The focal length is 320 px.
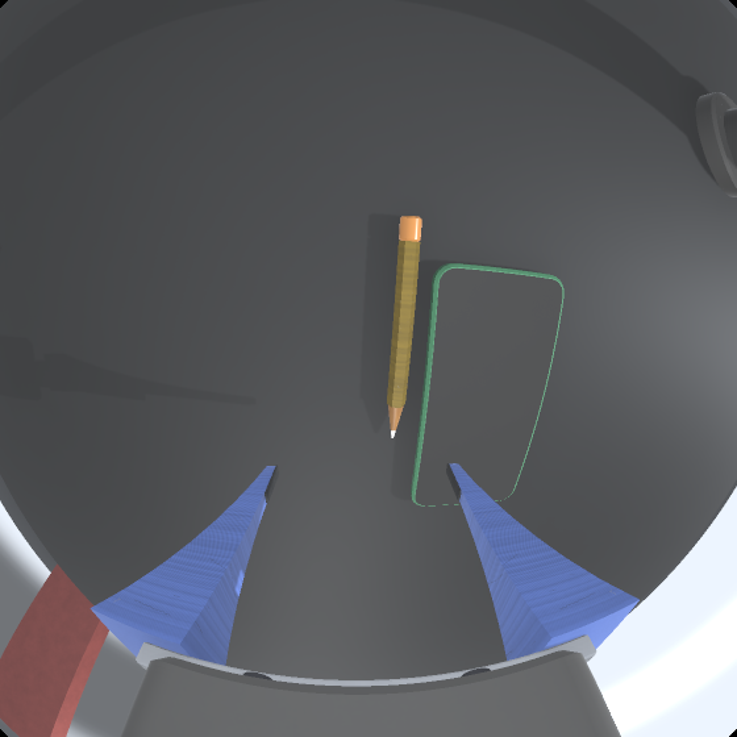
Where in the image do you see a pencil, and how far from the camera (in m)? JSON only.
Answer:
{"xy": [403, 316], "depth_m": 0.145}

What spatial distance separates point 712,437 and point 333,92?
0.450m

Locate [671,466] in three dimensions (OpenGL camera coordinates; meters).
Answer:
(0.301, -0.097, -0.205)

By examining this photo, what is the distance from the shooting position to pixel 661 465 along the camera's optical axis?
20.3 cm

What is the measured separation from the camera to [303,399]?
6.75 inches

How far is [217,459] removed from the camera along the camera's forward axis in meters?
0.188

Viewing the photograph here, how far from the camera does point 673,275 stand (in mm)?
141

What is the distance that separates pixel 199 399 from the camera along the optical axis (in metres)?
0.172

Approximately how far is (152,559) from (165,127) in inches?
15.07

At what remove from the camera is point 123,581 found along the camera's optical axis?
0.282 m

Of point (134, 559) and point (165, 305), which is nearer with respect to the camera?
point (165, 305)

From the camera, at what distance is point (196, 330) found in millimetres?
156

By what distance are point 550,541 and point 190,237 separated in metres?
0.353

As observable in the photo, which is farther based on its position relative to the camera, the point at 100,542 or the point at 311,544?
the point at 100,542

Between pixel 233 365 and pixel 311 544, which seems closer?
pixel 233 365

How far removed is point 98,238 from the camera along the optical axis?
0.133 meters

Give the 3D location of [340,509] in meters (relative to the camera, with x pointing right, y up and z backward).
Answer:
(-0.019, -0.096, -0.204)

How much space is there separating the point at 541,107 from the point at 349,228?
0.412ft

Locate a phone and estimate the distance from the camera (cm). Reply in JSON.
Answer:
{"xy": [483, 377], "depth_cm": 15.8}
